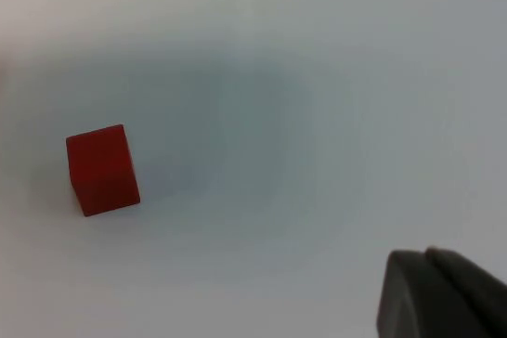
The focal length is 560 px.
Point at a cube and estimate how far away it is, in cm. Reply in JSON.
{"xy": [102, 169], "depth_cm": 44.5}
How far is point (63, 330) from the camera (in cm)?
41.0
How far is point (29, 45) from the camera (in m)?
0.639
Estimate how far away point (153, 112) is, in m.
0.556
